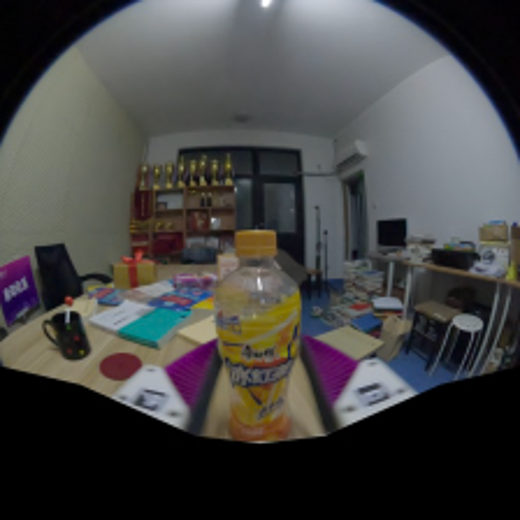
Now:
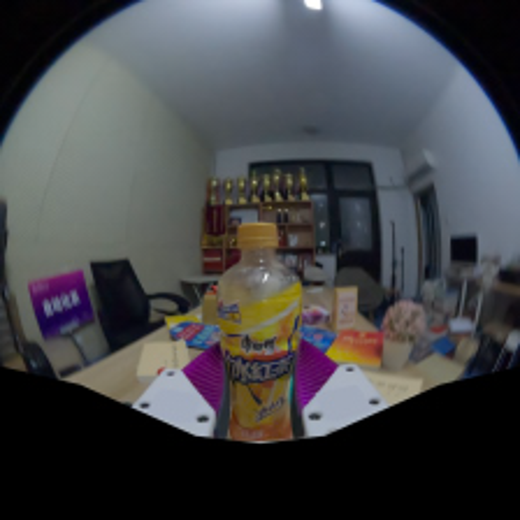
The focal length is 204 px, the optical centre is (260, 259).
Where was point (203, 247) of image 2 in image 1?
[131, 231]
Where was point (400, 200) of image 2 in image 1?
[327, 187]
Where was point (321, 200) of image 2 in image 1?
[245, 185]
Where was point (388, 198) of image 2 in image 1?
[315, 184]
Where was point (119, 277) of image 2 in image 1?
[57, 261]
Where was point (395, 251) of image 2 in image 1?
[320, 234]
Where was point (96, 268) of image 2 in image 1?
[39, 253]
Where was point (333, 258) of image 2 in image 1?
hidden
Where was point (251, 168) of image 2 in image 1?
[180, 154]
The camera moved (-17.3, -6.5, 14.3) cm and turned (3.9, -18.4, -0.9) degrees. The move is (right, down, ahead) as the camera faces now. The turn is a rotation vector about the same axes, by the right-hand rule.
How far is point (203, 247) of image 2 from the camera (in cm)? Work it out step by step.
In image 1: (131, 231)
Lens distortion: too large to triangulate
Depth ≈ 329.7 cm
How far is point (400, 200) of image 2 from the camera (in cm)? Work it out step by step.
In image 1: (327, 187)
Lens distortion: too large to triangulate
Depth ≈ 300.0 cm
